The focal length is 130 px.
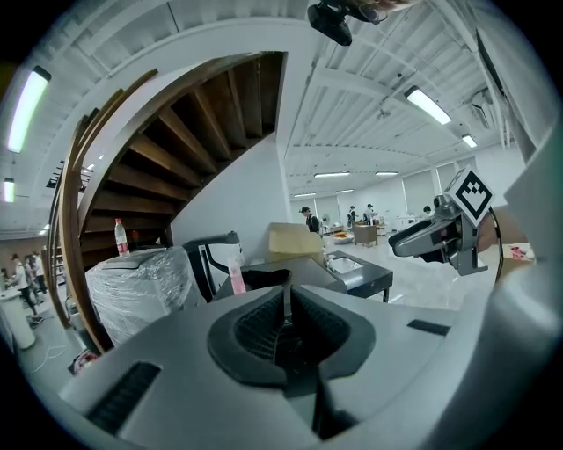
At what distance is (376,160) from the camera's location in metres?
3.378

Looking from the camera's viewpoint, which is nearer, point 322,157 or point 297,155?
point 297,155

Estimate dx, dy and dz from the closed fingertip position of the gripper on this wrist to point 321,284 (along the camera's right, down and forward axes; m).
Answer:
(0.164, 0.226, 0.445)

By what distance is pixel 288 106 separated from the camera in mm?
1191

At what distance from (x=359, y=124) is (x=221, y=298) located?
2946 millimetres

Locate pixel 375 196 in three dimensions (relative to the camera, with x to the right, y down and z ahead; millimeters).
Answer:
(4146, -1196, 5235)

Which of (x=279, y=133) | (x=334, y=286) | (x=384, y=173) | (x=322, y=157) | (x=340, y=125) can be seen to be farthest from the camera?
(x=384, y=173)

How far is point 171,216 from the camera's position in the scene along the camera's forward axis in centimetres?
158.1

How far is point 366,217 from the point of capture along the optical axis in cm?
505.1

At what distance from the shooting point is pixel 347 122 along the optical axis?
1.801 metres

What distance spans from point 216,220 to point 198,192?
0.482 m

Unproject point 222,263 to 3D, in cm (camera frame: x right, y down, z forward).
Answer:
(-63.6, 42.1, 127.1)

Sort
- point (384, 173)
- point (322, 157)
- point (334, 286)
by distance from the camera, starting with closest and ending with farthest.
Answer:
point (334, 286), point (322, 157), point (384, 173)

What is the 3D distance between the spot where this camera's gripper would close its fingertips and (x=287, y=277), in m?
0.631

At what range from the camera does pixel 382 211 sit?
16.664 ft

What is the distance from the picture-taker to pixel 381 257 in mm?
3030

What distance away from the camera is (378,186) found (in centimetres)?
513.2

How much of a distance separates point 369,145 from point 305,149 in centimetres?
163.4

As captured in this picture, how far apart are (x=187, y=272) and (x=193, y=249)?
530mm

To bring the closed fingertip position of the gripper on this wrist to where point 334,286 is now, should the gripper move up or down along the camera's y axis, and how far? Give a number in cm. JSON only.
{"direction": "down", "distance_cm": 21.9}

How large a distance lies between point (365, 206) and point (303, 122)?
5011 mm

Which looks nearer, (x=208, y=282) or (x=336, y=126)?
(x=208, y=282)

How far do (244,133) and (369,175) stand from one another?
16.210 feet

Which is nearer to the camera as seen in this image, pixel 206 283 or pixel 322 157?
pixel 206 283

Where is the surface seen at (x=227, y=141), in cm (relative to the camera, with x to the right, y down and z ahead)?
(-71.0, -104.0, 145.0)

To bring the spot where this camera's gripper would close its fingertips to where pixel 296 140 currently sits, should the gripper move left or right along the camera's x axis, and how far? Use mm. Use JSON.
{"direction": "right", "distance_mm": 251}

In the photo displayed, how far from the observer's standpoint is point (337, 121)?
1.789 meters
